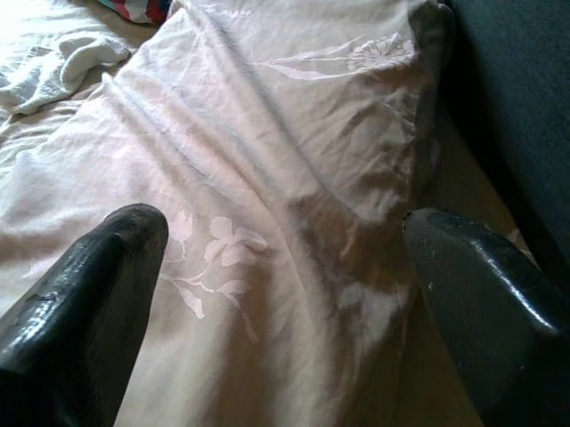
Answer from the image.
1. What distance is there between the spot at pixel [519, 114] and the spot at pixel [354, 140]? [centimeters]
18.9 cm
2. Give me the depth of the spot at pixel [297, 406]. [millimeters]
160 mm
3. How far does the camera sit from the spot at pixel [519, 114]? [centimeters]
33.1 cm
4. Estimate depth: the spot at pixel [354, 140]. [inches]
10.3 in
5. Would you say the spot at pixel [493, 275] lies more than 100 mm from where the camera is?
no
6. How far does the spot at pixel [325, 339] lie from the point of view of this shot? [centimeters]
17.4 cm
